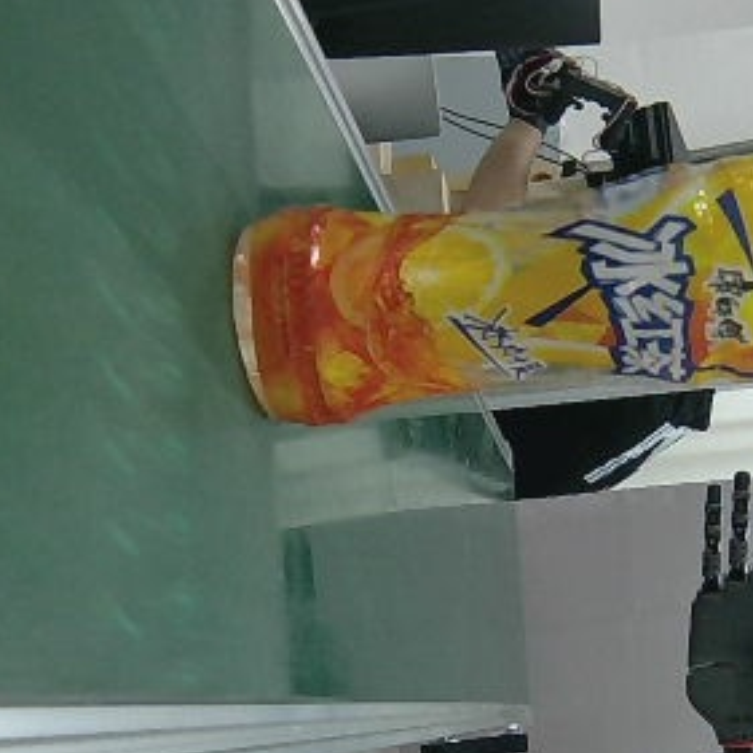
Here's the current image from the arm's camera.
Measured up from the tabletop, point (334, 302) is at 0.030 m.
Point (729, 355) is 0.138 m above the tabletop.
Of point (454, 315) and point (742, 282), point (454, 315) is lower.
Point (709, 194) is 0.135 m above the tabletop.
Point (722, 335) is 0.136 m above the tabletop.
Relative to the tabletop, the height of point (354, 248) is 0.037 m.
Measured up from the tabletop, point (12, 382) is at 0.000 m.
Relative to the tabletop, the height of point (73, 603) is 0.000 m.
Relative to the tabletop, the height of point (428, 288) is 0.057 m.
